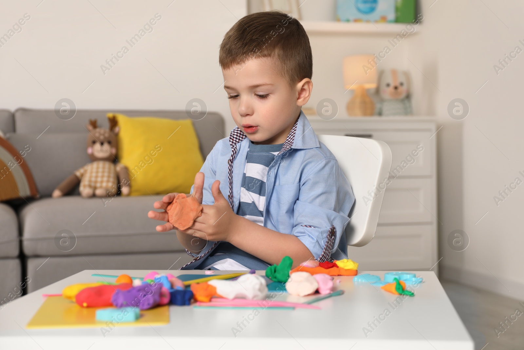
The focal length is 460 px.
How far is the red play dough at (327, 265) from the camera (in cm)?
61.1
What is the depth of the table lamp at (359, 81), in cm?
260.5
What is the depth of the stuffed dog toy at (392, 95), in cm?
269.1
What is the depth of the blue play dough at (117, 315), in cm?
39.6
